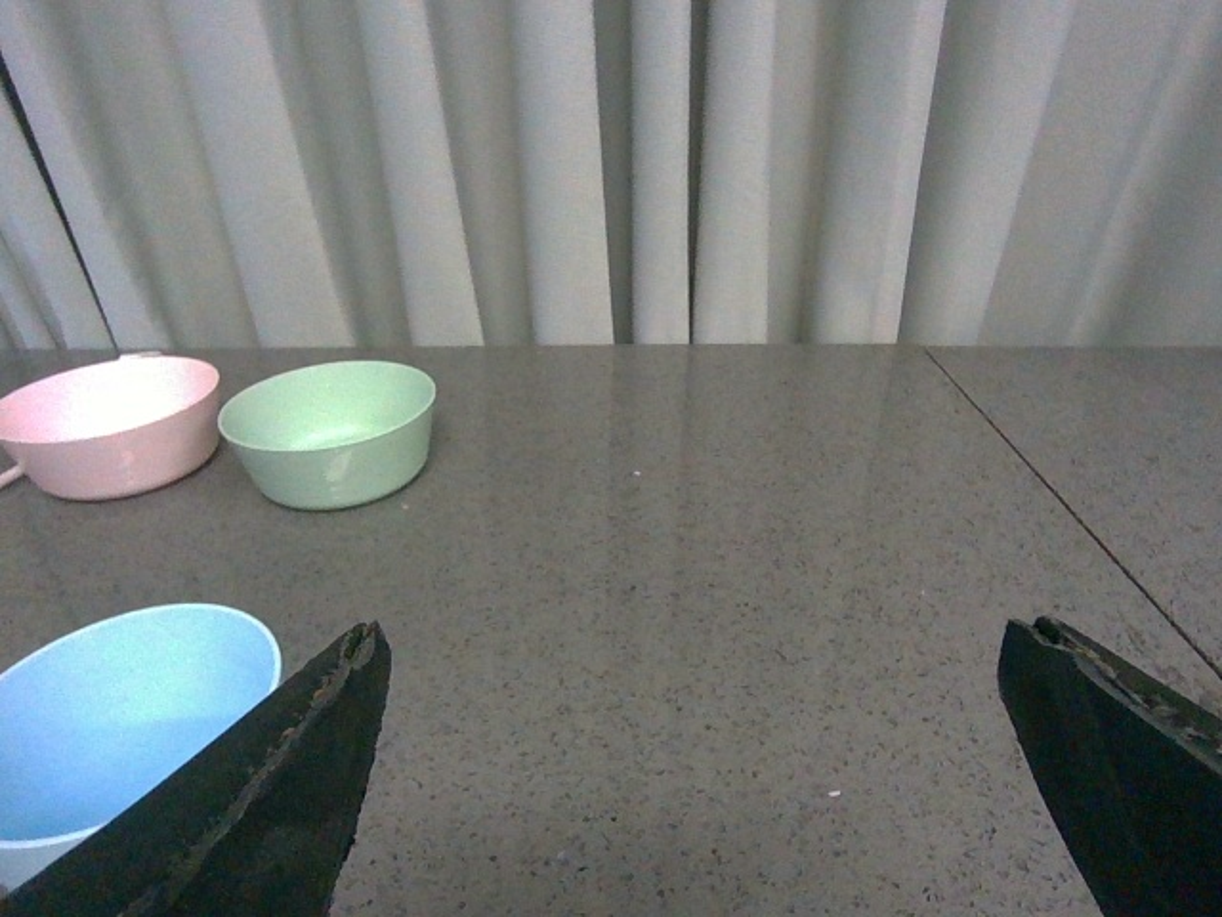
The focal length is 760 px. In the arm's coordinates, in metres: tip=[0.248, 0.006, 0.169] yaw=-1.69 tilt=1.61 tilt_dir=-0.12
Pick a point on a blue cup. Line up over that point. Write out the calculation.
Blue cup: at (117, 702)
Where the gripper would land: below the picture
Offset right in the picture: about -0.157 m
Offset up in the picture: about 0.086 m
Picture right, in the arm's axes = (cos(yaw), sin(yaw)) = (cos(-1.69), sin(-1.69)) = (-0.119, -0.993)
Picture up, in the arm's axes = (-sin(yaw), cos(yaw)) = (0.993, -0.119)
Move = offset right * picture right + offset up * picture up = -0.157 * (-0.119, -0.993) + 0.086 * (0.993, -0.119) = (0.104, 0.146) m
New position = tip + move = (0.248, 0.006) + (0.104, 0.146) = (0.352, 0.152) m
Distance to move = sqrt(0.104^2 + 0.146^2) = 0.179 m
Lined up before the move (within 0.02 m)? 0.179 >= 0.02, so no
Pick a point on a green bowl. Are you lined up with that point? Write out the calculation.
Green bowl: at (302, 434)
Where the gripper would land: below the picture
Offset right in the picture: about -0.207 m
Offset up in the picture: about 0.353 m
Picture right, in the arm's axes = (cos(yaw), sin(yaw)) = (cos(-1.69), sin(-1.69)) = (-0.119, -0.993)
Picture up, in the arm's axes = (-sin(yaw), cos(yaw)) = (0.993, -0.119)
Move = offset right * picture right + offset up * picture up = -0.207 * (-0.119, -0.993) + 0.353 * (0.993, -0.119) = (0.375, 0.164) m
New position = tip + move = (0.248, 0.006) + (0.375, 0.164) = (0.623, 0.170) m
Distance to move = sqrt(0.375^2 + 0.164^2) = 0.409 m
Lined up (within 0.02 m)? 0.409 >= 0.02, so no
